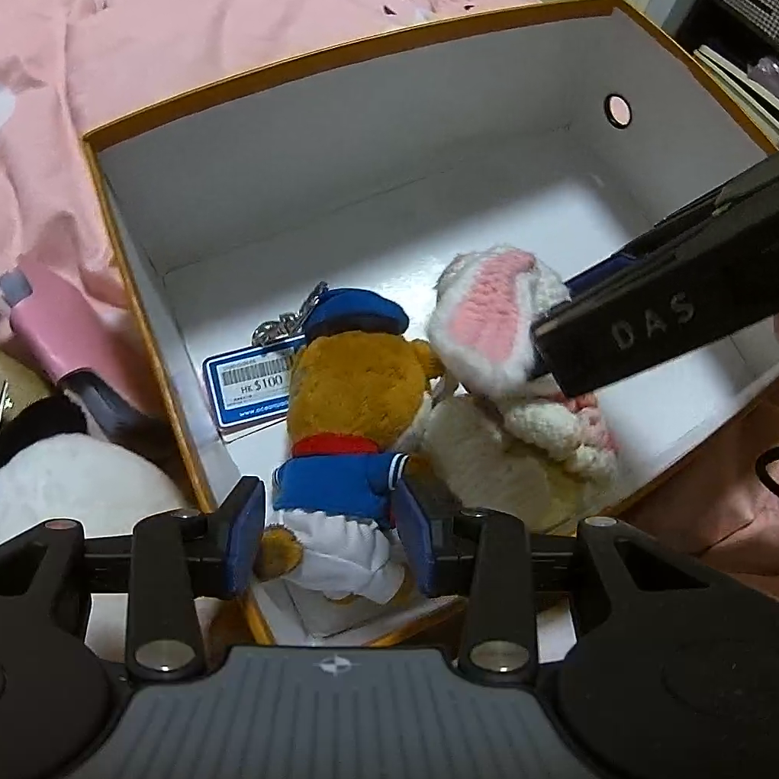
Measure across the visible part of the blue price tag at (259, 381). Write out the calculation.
Actual size ≈ 3.8 cm
Endpoints: (252, 348), (268, 419)
Size in the image = √((268 − 252)² + (419 − 348)²) = 73 px
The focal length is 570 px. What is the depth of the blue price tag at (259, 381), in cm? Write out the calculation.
Depth = focal length × actual size ÷ size in the image = 570 × 3.8 ÷ 73 = 29.7 cm
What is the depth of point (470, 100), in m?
0.29
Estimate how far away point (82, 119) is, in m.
0.32
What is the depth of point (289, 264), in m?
0.31
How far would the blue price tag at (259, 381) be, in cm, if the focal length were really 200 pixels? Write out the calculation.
Depth = focal length × actual size ÷ size in the image = 200 × 3.8 ÷ 73 = 10.4 cm
